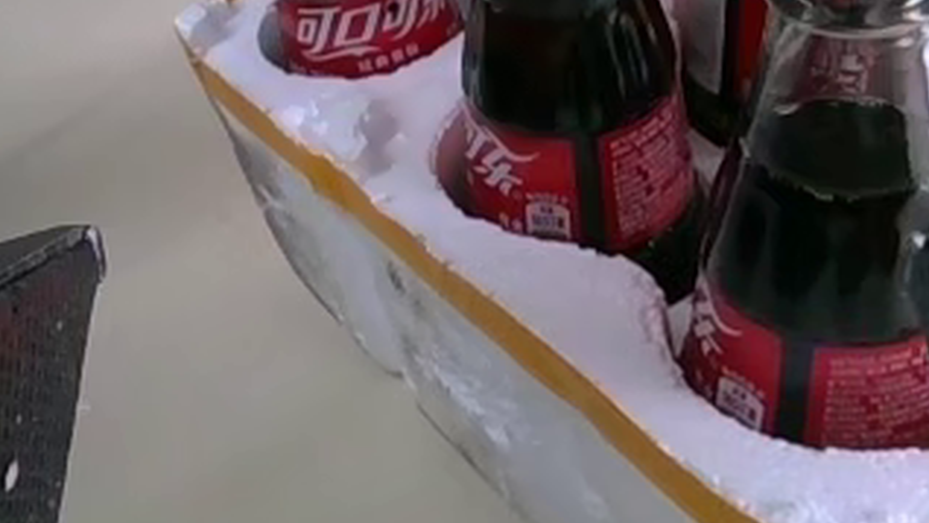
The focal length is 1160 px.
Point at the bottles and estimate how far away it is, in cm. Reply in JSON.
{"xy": [565, 89], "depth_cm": 23.9}
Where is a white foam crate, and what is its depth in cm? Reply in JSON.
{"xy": [582, 416], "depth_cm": 22.1}
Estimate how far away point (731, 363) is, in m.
0.20
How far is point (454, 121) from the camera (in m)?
0.29
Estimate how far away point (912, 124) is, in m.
0.17
